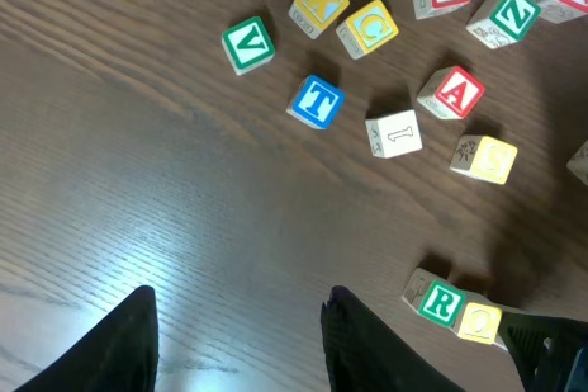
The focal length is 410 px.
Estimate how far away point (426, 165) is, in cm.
33.8
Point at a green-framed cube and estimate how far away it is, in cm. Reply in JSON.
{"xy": [250, 50], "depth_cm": 29.6}
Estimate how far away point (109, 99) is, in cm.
32.6
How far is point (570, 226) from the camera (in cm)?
34.6
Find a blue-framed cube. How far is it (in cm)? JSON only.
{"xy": [314, 107], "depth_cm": 30.1}
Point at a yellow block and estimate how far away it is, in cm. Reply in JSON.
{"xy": [480, 316], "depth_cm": 31.9}
